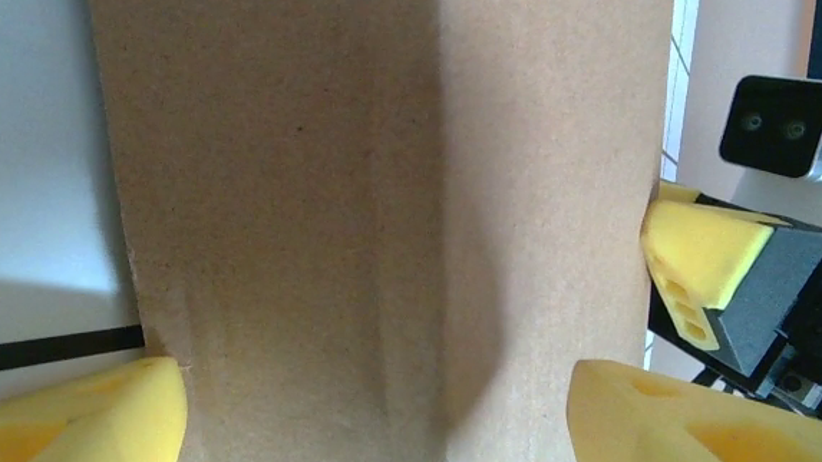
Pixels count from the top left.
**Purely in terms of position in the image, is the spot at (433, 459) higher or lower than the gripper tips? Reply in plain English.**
The spot at (433, 459) is lower in the image.

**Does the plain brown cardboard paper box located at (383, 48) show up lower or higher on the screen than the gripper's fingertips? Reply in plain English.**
The plain brown cardboard paper box located at (383, 48) is higher in the photo.

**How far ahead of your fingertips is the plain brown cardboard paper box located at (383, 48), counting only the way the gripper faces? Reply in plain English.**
The fingertips would draw level with the plain brown cardboard paper box located at (383, 48) after a forward move of 0.9 cm.

